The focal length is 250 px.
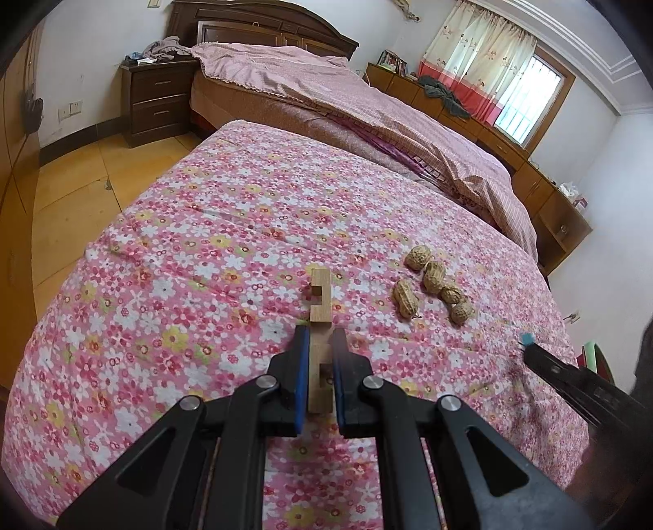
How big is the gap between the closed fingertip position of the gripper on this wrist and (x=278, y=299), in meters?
0.03

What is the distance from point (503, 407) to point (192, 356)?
0.21 meters

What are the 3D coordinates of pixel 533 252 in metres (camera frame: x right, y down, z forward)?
(0.662, -0.054, 0.587)

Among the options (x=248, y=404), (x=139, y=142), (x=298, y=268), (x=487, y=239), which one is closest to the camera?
(x=248, y=404)

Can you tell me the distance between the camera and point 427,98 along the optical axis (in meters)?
2.29

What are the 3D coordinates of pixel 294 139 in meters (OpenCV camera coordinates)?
(-0.036, -0.163, 0.283)

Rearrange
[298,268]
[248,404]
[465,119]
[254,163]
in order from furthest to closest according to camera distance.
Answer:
[465,119] → [254,163] → [298,268] → [248,404]

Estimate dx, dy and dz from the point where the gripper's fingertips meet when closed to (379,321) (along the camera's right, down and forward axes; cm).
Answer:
(3.4, -0.4, 1.6)

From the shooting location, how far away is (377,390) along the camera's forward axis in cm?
7.1

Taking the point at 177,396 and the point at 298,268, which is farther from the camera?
the point at 298,268

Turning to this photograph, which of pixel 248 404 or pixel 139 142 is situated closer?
pixel 248 404

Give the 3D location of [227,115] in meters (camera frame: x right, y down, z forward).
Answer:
(-0.455, -0.735, 0.974)

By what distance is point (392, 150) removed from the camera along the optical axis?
2.372 feet

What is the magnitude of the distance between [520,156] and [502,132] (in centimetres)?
54.8

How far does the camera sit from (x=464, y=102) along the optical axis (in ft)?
7.37

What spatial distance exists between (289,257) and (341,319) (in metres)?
0.05

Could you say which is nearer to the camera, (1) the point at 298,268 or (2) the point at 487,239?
(1) the point at 298,268

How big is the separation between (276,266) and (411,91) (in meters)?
3.30

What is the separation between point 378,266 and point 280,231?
2.87 inches

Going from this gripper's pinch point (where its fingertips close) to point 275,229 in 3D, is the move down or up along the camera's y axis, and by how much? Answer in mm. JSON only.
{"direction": "up", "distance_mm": 63}

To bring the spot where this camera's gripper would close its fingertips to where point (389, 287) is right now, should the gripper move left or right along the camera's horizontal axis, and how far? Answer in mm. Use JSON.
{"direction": "right", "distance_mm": 46}

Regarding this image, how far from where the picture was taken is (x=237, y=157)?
0.705 feet

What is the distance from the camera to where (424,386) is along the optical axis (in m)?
0.13

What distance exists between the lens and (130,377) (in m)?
0.08

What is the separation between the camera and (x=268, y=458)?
0.270 ft

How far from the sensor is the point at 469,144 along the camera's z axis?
147.8cm

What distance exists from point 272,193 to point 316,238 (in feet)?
0.19
